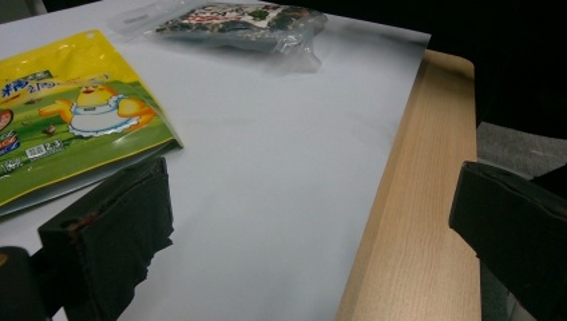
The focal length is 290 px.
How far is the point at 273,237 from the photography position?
16.9 centimetres

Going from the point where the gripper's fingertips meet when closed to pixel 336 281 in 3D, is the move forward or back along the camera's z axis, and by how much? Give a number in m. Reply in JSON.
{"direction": "forward", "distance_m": 0.039}

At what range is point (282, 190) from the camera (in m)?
0.196

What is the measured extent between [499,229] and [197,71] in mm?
301

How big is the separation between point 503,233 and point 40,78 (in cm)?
34.1

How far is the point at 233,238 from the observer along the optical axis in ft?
0.544

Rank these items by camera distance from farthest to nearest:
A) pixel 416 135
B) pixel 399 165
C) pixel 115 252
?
1. pixel 416 135
2. pixel 399 165
3. pixel 115 252

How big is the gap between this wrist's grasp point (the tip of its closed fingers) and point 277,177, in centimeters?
9.2

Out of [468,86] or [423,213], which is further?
[468,86]

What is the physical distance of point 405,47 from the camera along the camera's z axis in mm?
408

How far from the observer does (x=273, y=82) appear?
11.98 inches

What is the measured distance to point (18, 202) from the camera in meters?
0.163

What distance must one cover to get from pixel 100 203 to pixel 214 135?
6.83 inches

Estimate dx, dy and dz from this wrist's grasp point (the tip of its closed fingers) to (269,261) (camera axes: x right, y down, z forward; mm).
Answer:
(-17, 47, 44)

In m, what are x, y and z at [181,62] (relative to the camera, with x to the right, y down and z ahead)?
(-0.115, -0.110, 0.323)

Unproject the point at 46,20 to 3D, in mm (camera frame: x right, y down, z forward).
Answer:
(-319, -188, 387)

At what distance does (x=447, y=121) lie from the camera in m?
0.306

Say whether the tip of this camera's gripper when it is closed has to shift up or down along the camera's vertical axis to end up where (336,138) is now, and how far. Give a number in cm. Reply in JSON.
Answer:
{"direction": "up", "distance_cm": 2.6}

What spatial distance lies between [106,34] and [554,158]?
167.6cm

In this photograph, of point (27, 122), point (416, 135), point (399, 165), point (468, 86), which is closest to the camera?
point (27, 122)

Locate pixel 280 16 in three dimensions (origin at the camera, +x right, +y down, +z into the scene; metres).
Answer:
(-0.004, -0.174, 0.348)

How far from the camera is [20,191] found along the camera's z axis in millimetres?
159

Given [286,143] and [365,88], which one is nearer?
[286,143]

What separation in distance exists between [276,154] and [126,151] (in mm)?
103

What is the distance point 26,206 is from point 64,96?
0.304ft

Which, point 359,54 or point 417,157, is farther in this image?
point 359,54

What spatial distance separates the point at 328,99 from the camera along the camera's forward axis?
0.288 metres
